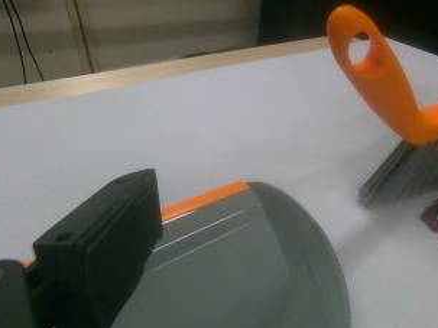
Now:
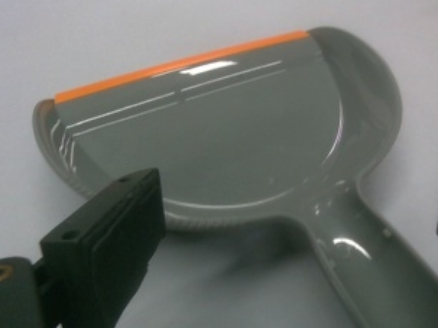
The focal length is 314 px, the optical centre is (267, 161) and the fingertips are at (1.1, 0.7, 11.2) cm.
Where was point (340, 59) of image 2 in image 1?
[279, 214]
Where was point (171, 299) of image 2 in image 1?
out of view
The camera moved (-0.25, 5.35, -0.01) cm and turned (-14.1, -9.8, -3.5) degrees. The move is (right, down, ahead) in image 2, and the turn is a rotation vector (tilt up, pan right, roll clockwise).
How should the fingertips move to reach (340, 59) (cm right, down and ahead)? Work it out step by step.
Match in image 1: (279, 214)
Lens distortion: small
Without the rotation = (279, 214) rotated by (14.1, 9.8, 3.5) degrees = (333, 139)
Disparity in y = 139 - 59 = 80 px
Pixels from centre = 139 - 161 = -22 px
Depth = (focal length * move down - pixels from centre * move ahead) / disparity = (314 * 5.35 - (-22) * (-0.01)) / 80 = (1679.9 - 0.22) / 80 = 1679.68 / 80 = 21.0 cm
Right of the camera = (x - centre x) * depth / focal length = (340 - 267) * 21.0 / 314 = 4.9 cm
Down from the camera = (y - centre y) * depth / focal length = (59 - 161) * 21.0 / 314 = -6.8 cm
From the fingertips = (right, down, depth) - fingertips = (4.9, -6.8, 21.0) - (1.1, 0.7, 11.2) = (3.8, -7.5, 9.8) cm
Would the fingertips close on that exact spot? no
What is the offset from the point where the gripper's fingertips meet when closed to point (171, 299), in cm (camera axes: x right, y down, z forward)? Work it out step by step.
Match in image 1: out of view, so can't triangulate
Depth ≈ 12.2 cm
Right of the camera = (x - centre x) * depth / focal length = (171 - 267) * 12.2 / 314 = -3.7 cm
Down from the camera = (y - centre y) * depth / focal length = (299 - 161) * 12.2 / 314 = 5.4 cm
From the fingertips = (right, down, depth) - fingertips = (-3.7, 5.4, 12.2) - (1.1, 0.7, 11.2) = (-4.8, 4.7, 1.0) cm
Would the fingertips close on that exact spot? no
